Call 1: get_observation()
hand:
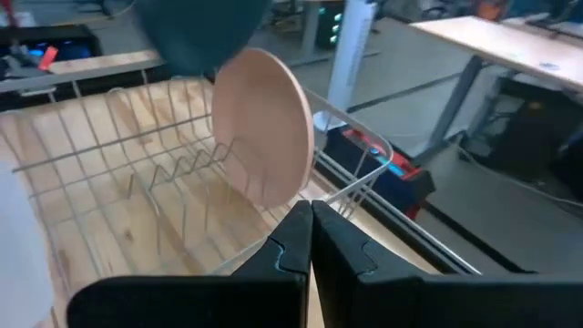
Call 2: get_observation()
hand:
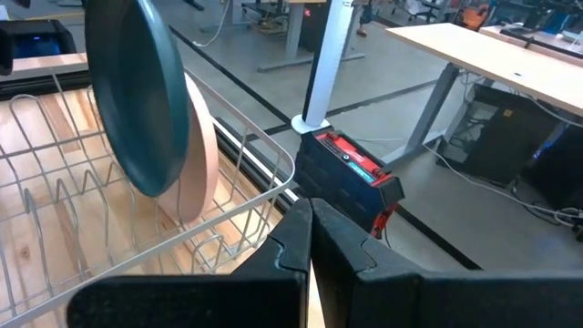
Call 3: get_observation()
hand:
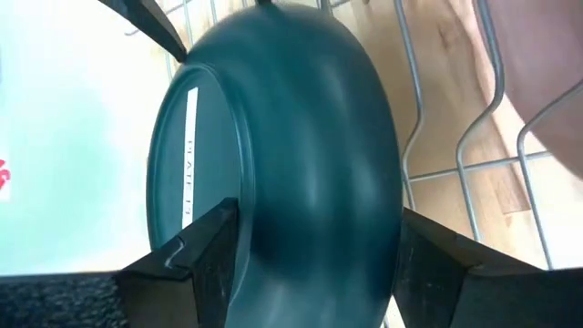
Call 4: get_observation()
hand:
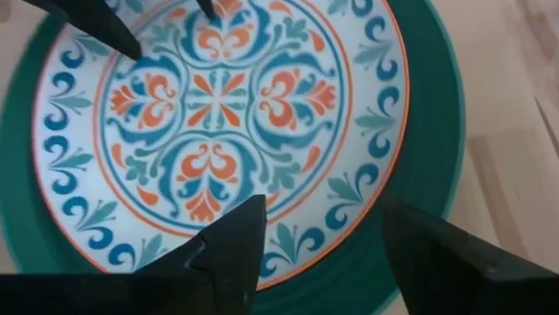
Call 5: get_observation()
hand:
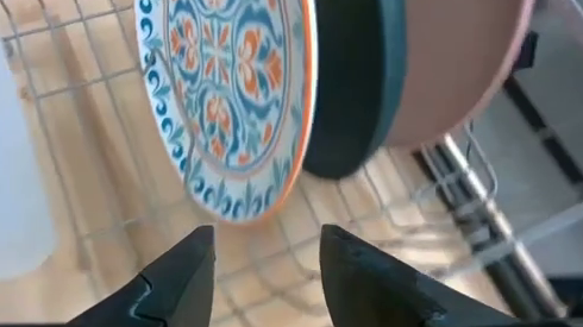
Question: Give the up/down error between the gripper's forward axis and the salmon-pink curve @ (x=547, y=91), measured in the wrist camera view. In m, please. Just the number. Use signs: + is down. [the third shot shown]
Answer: -0.036

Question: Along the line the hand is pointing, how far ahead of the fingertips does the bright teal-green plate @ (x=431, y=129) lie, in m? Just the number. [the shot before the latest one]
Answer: 0.043

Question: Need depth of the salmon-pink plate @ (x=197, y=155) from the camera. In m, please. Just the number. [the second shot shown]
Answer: 0.298

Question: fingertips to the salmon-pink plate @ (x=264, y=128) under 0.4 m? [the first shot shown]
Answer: yes

